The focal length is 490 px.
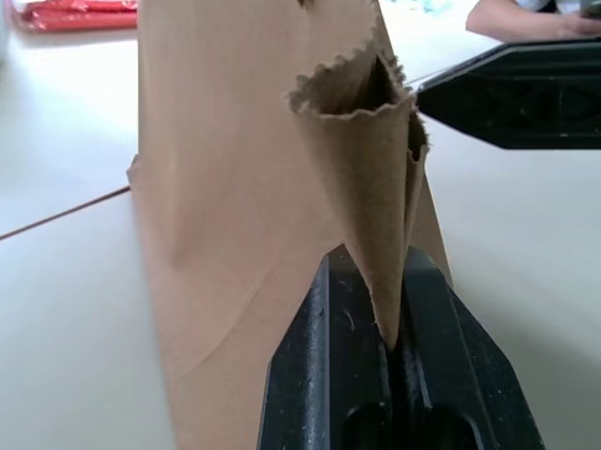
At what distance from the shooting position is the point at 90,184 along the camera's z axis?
10.46 inches

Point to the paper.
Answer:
(351, 113)

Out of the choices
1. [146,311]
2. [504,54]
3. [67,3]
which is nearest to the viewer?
[504,54]

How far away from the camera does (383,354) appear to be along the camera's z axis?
6.2 cm

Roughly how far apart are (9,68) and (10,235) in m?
0.214

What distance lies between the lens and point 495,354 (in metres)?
0.064

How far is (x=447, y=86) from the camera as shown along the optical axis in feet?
0.481

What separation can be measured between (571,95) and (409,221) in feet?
0.326

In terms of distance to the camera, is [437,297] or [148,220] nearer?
[437,297]

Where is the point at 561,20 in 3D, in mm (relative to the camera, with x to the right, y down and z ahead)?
(464, -365, 853)

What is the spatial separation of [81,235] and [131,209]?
2.9 cm

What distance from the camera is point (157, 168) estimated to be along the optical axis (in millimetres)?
236

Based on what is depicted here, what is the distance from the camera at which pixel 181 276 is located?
0.207 meters

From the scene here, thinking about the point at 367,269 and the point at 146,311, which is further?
the point at 146,311

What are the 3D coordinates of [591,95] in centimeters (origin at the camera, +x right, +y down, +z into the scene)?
(8.0, -3.6, 13.2)

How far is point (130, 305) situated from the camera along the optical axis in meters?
0.205

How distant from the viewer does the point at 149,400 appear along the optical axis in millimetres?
172
